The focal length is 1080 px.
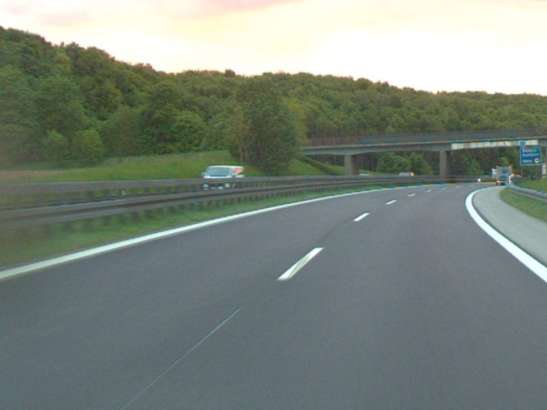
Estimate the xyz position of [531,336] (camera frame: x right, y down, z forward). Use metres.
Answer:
(2.41, 1.18, 9.94)

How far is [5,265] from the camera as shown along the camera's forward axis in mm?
16869

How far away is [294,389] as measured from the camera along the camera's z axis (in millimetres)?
7696

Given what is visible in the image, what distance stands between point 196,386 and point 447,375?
6.09ft

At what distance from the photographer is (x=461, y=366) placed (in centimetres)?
846

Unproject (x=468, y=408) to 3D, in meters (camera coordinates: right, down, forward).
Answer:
(1.26, 1.26, 6.95)

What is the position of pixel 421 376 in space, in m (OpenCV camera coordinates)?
(1.10, 1.22, 8.01)

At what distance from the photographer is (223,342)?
9774mm

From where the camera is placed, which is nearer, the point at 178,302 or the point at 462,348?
the point at 462,348

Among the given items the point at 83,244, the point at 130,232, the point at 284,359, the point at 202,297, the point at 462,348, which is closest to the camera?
the point at 284,359

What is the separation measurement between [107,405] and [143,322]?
3.82 m

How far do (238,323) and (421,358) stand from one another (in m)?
2.49

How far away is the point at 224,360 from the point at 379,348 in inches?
52.8

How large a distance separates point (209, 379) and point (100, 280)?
7399 millimetres

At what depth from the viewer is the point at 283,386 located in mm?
7723

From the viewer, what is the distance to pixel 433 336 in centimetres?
1000

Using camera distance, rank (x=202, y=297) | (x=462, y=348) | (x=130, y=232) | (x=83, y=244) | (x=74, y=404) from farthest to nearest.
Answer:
(x=130, y=232) → (x=83, y=244) → (x=202, y=297) → (x=462, y=348) → (x=74, y=404)

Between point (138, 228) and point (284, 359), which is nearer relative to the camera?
point (284, 359)

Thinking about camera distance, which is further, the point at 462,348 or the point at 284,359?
the point at 462,348

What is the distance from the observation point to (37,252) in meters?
18.7

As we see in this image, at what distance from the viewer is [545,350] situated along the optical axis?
365 inches

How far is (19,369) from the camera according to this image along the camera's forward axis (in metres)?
8.53

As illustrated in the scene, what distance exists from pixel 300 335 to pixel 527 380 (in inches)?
110
